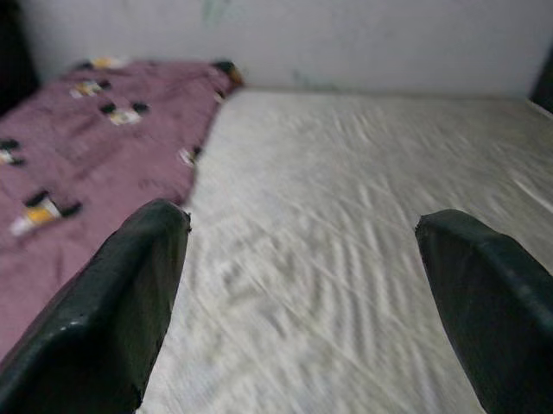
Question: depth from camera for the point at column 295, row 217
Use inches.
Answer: 26.8

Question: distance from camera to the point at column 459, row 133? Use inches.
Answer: 39.1

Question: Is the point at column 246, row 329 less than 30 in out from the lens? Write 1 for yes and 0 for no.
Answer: 1

